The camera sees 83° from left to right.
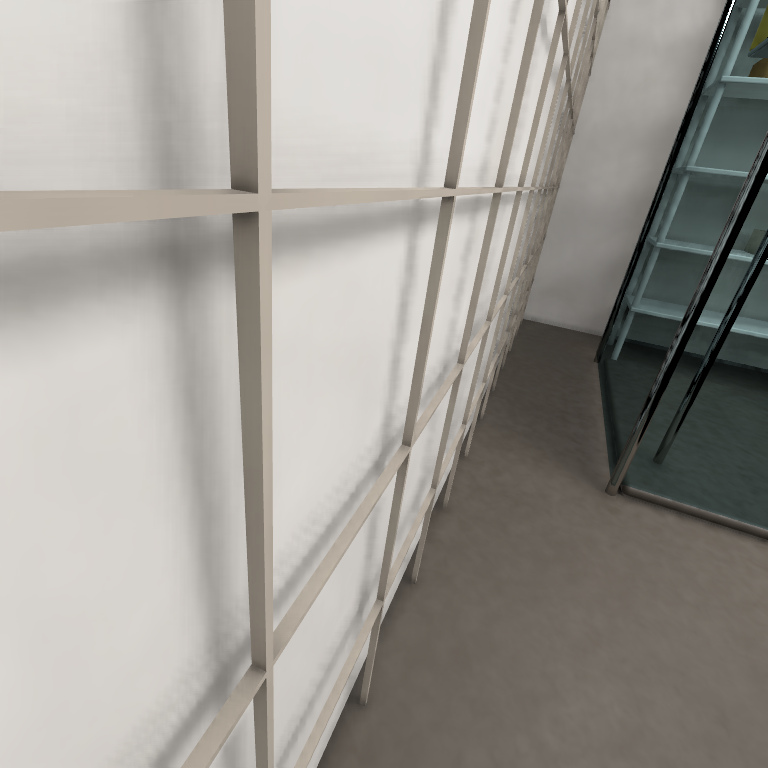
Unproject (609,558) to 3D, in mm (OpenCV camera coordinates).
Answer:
(640, 495, 1223)

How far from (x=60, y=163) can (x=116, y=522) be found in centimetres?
13.7

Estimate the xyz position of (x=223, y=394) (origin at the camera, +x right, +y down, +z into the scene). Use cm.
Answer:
(-8.4, 0.6, 22.7)

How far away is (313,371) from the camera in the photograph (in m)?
0.316

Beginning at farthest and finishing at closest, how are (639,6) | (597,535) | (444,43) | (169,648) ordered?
(639,6) → (597,535) → (444,43) → (169,648)

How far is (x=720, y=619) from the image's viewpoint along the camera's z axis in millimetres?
1086

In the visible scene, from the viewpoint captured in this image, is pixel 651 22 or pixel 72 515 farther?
pixel 651 22

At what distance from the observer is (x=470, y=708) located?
0.840 meters

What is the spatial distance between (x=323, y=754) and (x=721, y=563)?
1207 millimetres

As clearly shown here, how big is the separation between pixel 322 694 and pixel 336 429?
47.3 centimetres

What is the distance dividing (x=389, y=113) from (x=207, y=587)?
34.6 cm

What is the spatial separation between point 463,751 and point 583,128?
10.185 ft

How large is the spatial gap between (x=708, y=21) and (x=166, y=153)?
331.7cm

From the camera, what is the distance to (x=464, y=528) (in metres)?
1.261

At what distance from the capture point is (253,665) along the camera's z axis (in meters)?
0.296

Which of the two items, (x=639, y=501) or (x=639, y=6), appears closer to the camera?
(x=639, y=501)

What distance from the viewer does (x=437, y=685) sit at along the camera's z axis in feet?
2.855

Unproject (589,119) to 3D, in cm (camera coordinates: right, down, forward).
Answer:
(124.8, -160.6, 261.8)

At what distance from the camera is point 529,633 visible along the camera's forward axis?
39.09 inches

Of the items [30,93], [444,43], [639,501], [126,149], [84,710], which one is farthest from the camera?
[639,501]

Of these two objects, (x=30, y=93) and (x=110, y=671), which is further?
(x=110, y=671)

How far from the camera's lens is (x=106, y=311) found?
0.502 ft

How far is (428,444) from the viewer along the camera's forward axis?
90.2 centimetres
